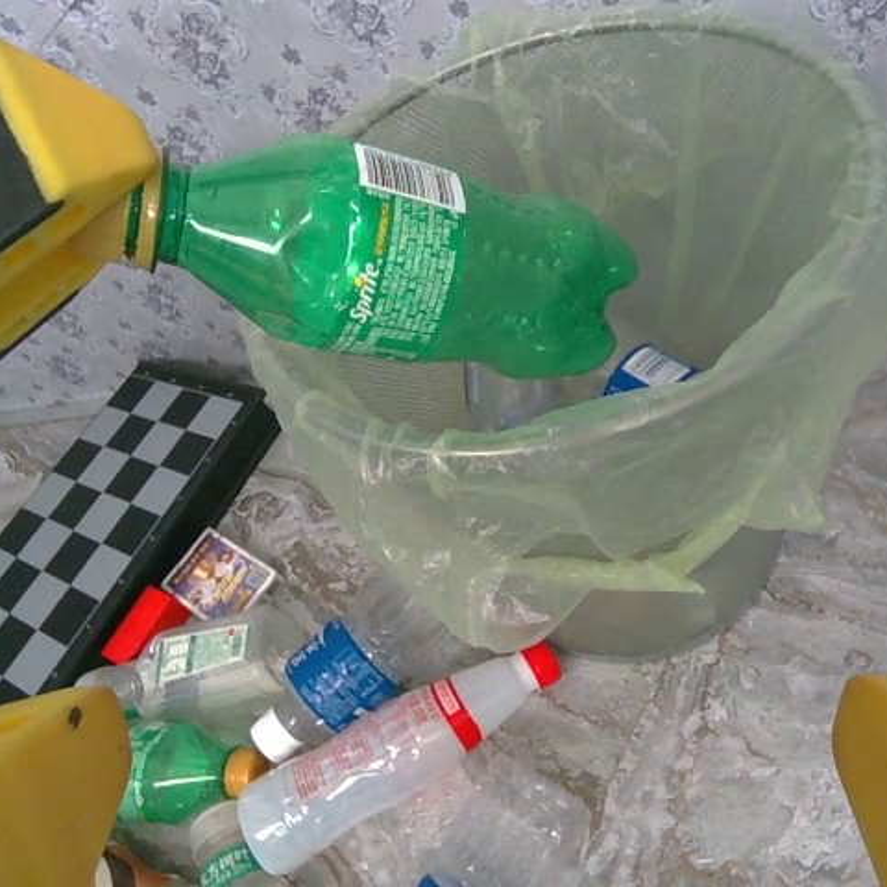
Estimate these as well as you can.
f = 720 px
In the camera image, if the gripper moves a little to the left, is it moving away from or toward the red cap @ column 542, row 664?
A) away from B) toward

A) away from

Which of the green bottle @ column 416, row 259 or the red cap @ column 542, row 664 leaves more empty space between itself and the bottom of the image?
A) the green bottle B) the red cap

A) the green bottle

